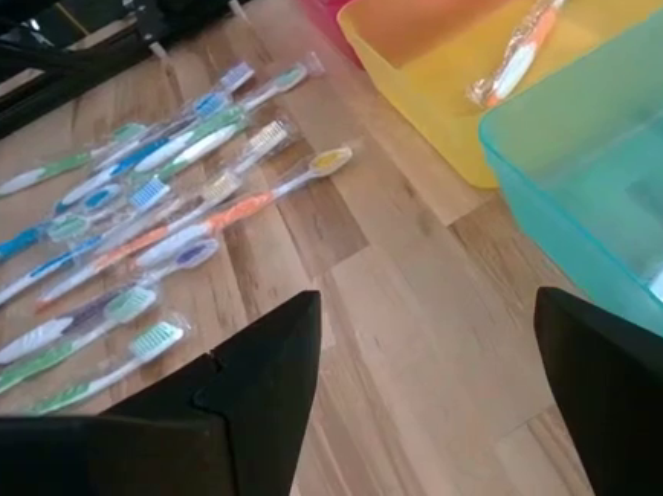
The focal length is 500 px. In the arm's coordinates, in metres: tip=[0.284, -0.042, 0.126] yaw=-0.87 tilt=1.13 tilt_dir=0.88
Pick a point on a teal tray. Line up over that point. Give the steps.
Teal tray: pixel (605, 145)
Going straight down, the gripper lands at: (532, 471)
Offset right in the picture ≈ 0.076 m
Offset up in the picture ≈ 0.173 m
Picture right, in the arm's axes = (cos(yaw), sin(yaw)) = (cos(-0.87), sin(-0.87)) = (0.645, -0.764)
Picture up, in the arm's axes = (-sin(yaw), cos(yaw)) = (0.764, 0.645)
Move = offset right × picture right + offset up × picture up = 0.076 × (0.645, -0.764) + 0.173 × (0.764, 0.645) = (0.181, 0.054) m
Goal = tip + move = (0.284, -0.042) + (0.181, 0.054) = (0.465, 0.012) m
Distance to move = √(0.181² + 0.054²) = 0.189 m
Lined up already (within 0.02 m)? 0.189 ≥ 0.02, so no
